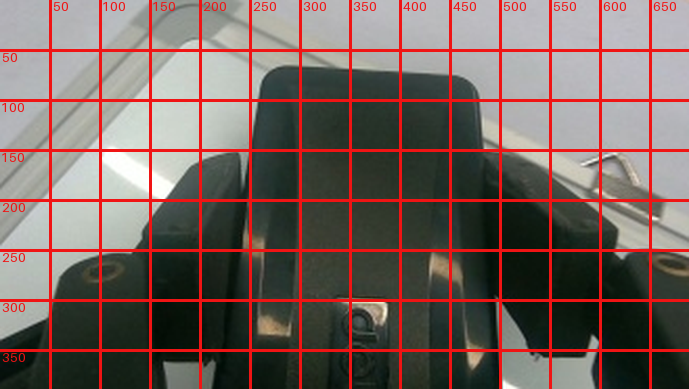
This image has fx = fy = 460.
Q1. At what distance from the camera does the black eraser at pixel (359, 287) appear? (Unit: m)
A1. I'd estimate 0.081 m.

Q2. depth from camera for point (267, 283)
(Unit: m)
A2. Close to 0.081 m.

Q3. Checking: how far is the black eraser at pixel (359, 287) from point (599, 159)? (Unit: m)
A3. That's roughly 0.107 m.

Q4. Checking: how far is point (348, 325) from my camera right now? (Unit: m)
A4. 0.078 m.

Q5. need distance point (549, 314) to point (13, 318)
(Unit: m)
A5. My estimate is 0.119 m.

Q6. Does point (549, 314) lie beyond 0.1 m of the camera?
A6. No

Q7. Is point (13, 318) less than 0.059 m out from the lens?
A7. No

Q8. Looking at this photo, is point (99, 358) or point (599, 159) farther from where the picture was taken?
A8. Point (599, 159) is the farther one.

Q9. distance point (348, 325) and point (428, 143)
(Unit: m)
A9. That's roughly 0.040 m.

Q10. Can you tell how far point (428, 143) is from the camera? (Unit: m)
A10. Its depth is about 0.094 m.

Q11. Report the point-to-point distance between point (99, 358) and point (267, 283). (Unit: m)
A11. 0.033 m or so.

